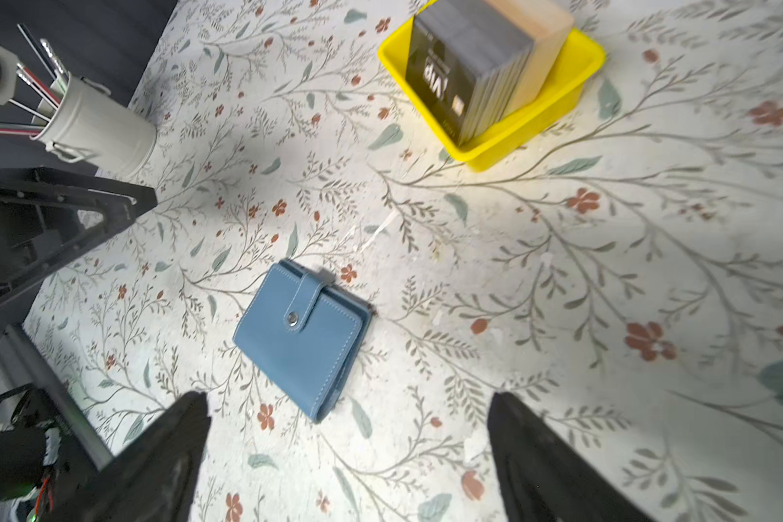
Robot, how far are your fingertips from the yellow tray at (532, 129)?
About 19.5 centimetres
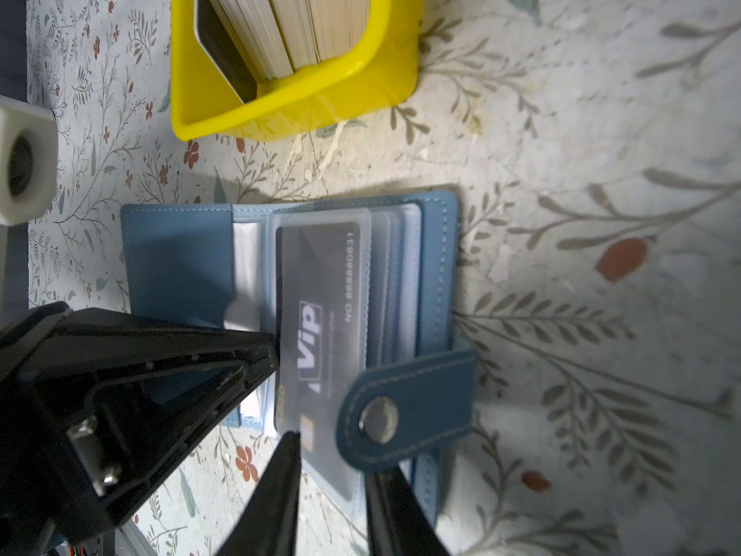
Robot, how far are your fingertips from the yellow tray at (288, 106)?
About 9.9 centimetres
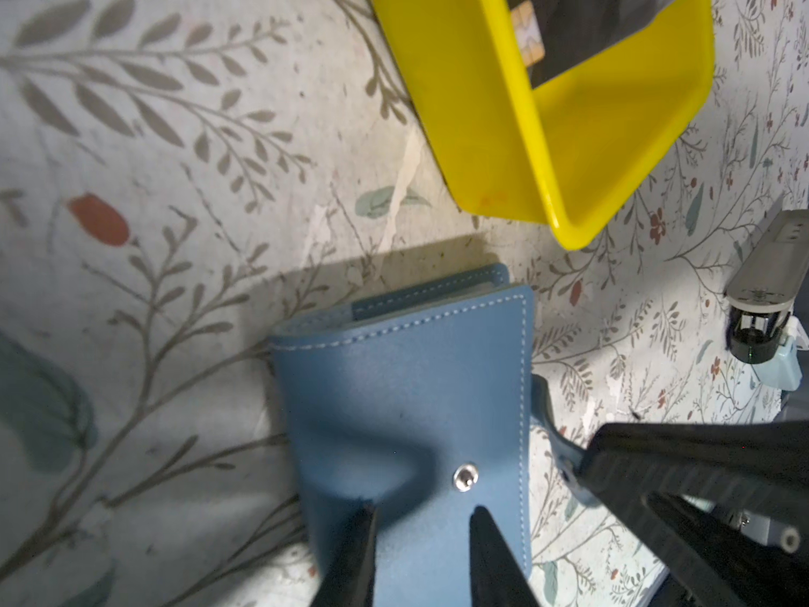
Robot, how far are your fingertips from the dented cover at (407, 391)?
About 3.6 centimetres
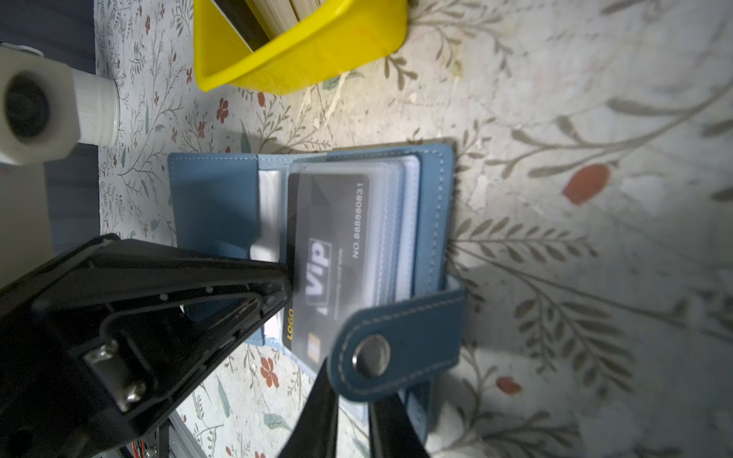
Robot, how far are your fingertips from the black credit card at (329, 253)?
About 4.2 centimetres
